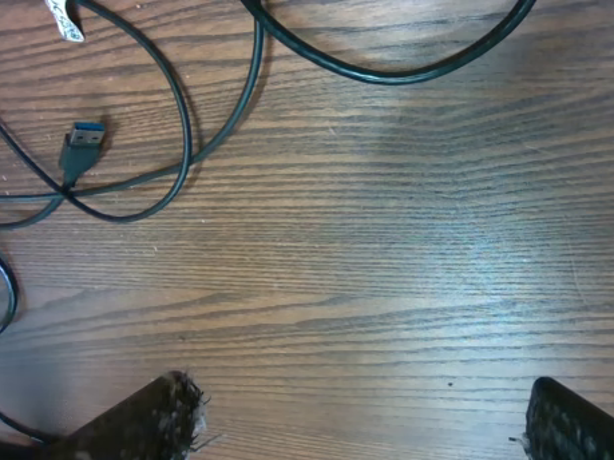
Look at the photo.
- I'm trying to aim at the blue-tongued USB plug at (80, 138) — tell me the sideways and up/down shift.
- You'd go 14.2 cm to the left and 2.9 cm up.
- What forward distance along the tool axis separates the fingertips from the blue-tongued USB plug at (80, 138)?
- About 14.0 cm.
